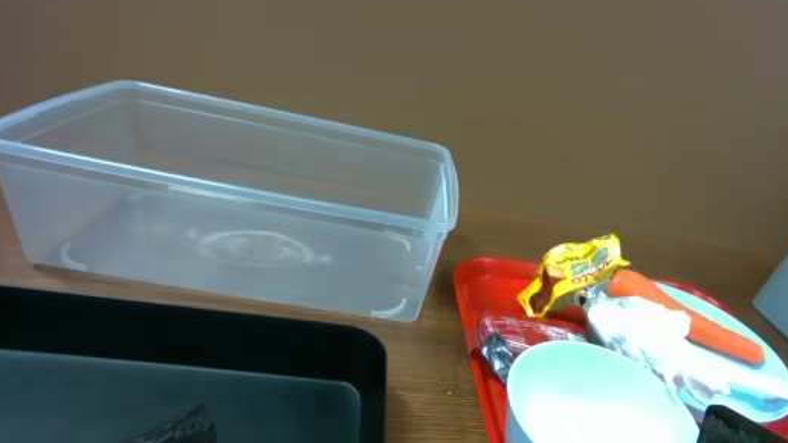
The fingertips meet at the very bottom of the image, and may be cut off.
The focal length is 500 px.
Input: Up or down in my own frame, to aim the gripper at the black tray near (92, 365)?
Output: Down
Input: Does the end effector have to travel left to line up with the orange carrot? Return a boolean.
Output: False
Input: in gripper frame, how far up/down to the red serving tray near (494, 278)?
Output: Down by 16.3 cm
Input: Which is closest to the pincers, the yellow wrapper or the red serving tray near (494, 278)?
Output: The yellow wrapper
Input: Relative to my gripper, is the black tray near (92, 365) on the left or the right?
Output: Left
